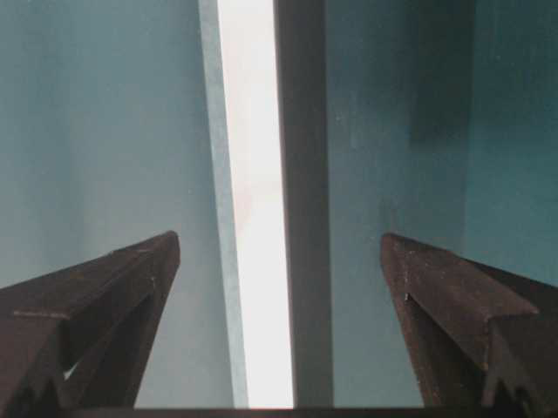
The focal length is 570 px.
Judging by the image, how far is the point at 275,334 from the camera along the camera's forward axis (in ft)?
0.73

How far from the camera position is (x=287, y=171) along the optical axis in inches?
7.95

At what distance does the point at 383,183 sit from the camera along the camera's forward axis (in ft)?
0.66

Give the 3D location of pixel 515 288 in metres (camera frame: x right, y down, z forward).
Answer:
(0.042, 0.013, 0.100)

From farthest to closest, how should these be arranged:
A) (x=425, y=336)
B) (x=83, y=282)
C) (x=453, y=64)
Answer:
1. (x=453, y=64)
2. (x=425, y=336)
3. (x=83, y=282)

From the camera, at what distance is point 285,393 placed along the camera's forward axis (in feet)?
0.77

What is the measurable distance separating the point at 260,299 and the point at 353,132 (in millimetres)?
72

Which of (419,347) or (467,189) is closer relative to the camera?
(419,347)

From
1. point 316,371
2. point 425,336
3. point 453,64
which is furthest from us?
point 316,371

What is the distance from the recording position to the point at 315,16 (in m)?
0.19

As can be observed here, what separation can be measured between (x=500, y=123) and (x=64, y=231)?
164 millimetres

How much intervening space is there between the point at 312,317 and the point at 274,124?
0.08 metres

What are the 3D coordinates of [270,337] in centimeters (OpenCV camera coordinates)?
(-0.2, 4.8, 22.4)

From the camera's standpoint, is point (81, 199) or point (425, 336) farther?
point (81, 199)

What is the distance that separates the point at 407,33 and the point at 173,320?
13.9 centimetres

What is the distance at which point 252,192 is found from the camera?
0.20 meters

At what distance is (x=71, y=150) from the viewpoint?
20.6 cm

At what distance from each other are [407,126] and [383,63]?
23 mm

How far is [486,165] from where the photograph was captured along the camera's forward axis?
0.20 meters

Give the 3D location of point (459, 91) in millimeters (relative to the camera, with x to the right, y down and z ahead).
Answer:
(62, -43, 191)

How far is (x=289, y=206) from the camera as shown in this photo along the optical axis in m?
0.21

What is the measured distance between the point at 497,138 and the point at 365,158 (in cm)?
4.5
